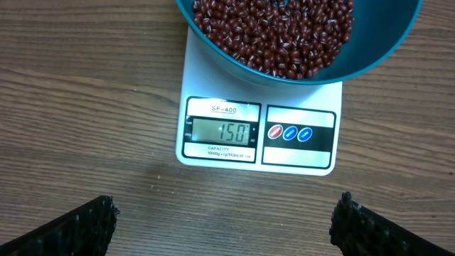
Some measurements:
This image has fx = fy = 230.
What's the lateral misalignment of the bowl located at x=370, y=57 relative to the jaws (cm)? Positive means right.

9.3

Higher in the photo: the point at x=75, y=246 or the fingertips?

the fingertips

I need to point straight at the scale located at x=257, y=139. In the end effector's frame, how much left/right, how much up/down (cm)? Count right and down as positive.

[2.7, 3.1]

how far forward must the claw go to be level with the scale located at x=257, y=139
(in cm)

11.8

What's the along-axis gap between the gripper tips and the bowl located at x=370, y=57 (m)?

0.085

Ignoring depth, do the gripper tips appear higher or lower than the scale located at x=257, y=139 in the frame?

lower

